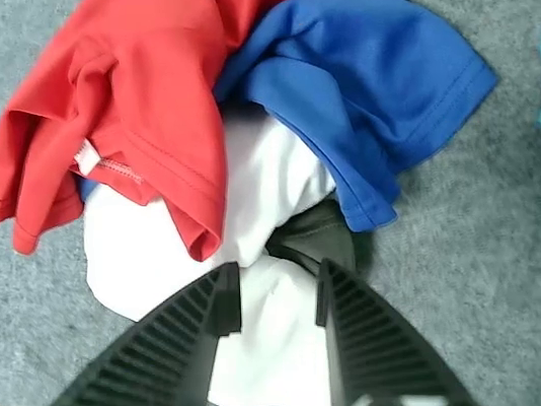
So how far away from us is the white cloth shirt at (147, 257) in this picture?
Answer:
24.5cm.
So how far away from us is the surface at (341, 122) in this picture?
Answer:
22.0cm.
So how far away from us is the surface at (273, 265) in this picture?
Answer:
24.8cm.
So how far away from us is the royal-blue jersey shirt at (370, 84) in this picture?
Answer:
24.9cm.
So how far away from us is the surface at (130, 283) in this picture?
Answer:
25.6cm.
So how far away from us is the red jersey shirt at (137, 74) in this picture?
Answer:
20.0cm.
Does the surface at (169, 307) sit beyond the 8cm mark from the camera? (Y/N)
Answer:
Y.
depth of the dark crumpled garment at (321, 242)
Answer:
24.6cm.
